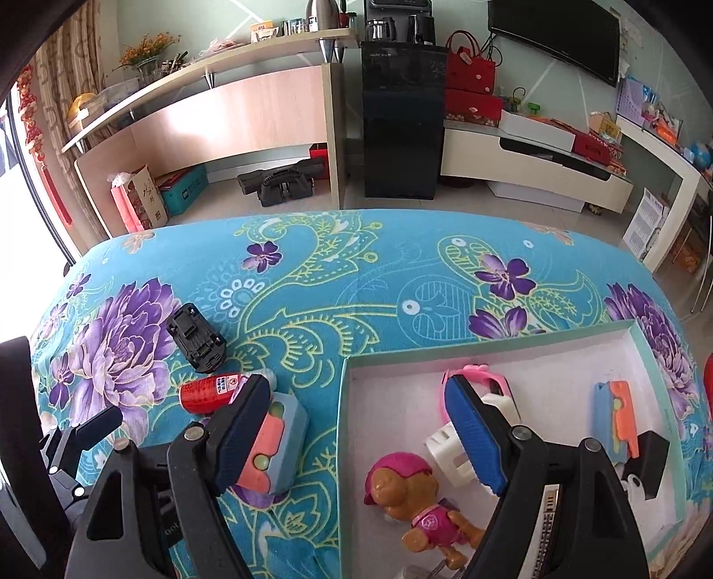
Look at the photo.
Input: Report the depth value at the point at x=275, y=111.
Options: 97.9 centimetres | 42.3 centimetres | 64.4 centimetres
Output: 97.9 centimetres
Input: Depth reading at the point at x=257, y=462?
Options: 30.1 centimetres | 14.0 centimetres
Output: 14.0 centimetres
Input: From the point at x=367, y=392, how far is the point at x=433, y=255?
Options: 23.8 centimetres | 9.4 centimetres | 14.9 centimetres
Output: 14.9 centimetres
